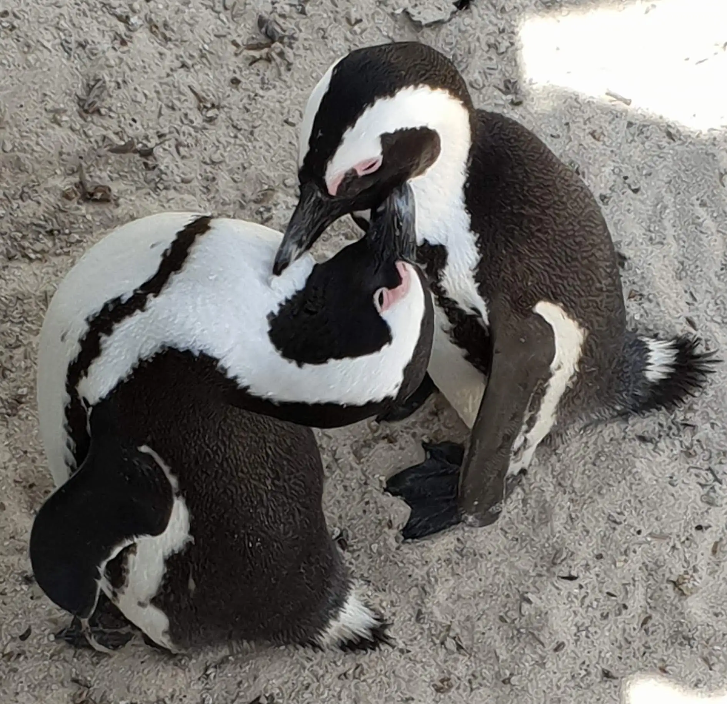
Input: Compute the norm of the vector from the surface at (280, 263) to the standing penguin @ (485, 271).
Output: 0.196 m
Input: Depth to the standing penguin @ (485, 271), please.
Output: 0.996 m
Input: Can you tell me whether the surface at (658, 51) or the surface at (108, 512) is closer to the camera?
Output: the surface at (108, 512)
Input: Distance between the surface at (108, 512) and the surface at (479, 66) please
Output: 0.604 m
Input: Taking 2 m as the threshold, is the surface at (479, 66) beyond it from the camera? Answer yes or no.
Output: no
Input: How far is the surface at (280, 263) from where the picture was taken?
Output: 0.855 m
